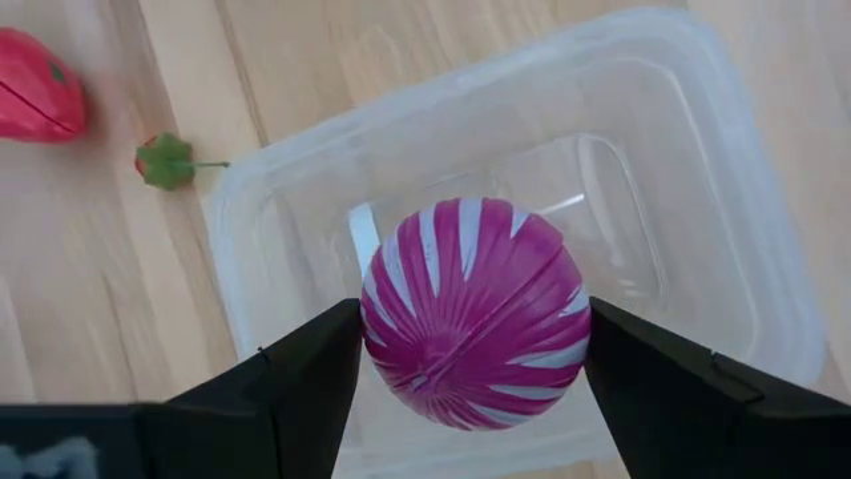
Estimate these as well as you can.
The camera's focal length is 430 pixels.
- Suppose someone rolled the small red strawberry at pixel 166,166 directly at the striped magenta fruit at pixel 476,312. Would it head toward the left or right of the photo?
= right
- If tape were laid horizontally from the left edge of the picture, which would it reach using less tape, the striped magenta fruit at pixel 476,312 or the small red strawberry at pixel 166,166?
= the small red strawberry
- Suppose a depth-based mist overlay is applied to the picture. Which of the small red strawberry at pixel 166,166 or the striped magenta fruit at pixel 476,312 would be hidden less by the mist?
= the striped magenta fruit
